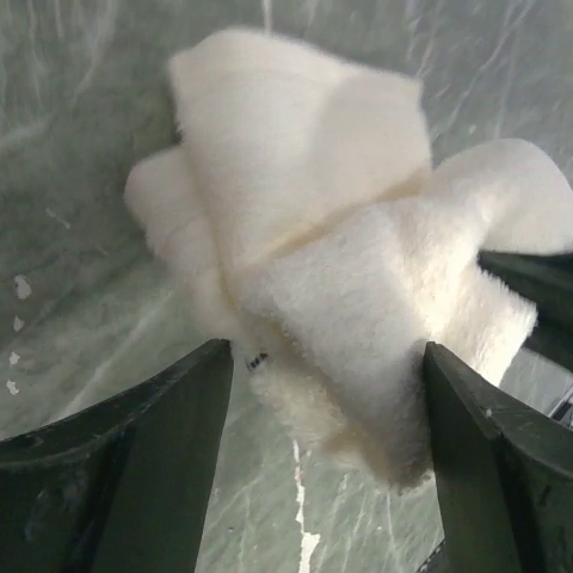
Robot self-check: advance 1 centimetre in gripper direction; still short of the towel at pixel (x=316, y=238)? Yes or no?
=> yes
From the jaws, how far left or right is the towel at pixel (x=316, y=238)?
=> left 0.3 centimetres
